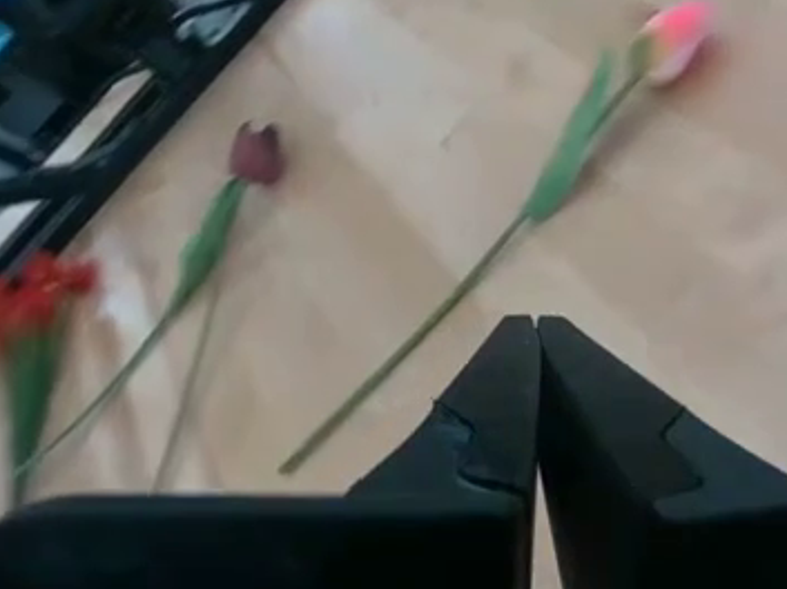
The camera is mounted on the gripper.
Measuring how far the pink tulip located at (678, 30) is from the long leaf located at (554, 186), with the tape's end hooked on the pink tulip located at (678, 30), which way does the tape run across the photo: left or right? left
If image x increased to the left instead, would the x of the green stem located at (371, 382) minus the x of the pink tulip located at (678, 30) be positive or negative? positive
Which has less clearance from the photo's top edge, the pink tulip located at (678, 30) or the long leaf located at (554, 186)? the pink tulip
If the green stem located at (371, 382) tows the long leaf located at (554, 186) behind it, which way is the pair heading in the image, left or right? left
If a banner gradually covered the image from the top down, which of the pink tulip located at (678, 30) or the long leaf located at (554, 186) would be hidden first? the pink tulip
